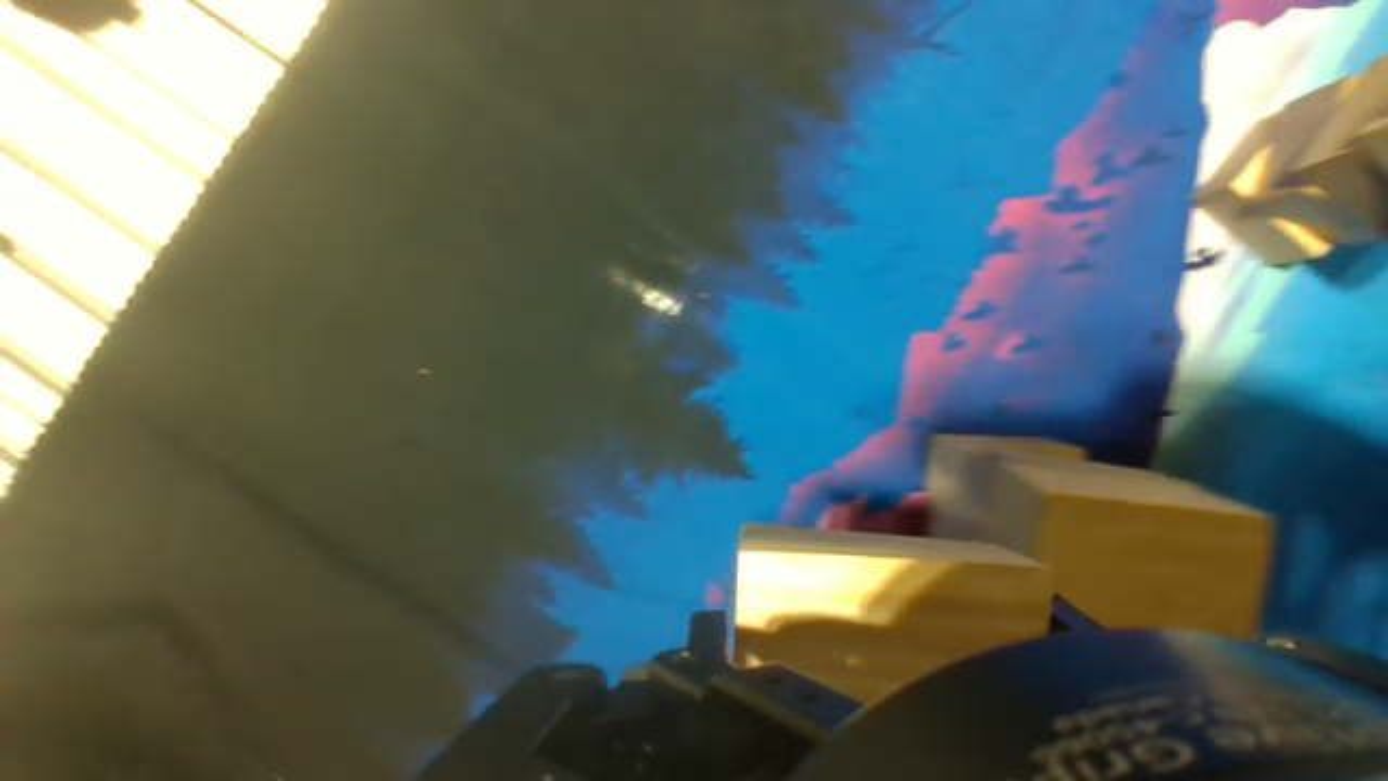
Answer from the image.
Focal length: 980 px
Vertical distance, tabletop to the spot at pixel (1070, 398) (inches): 0.0
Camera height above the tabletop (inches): 19.4
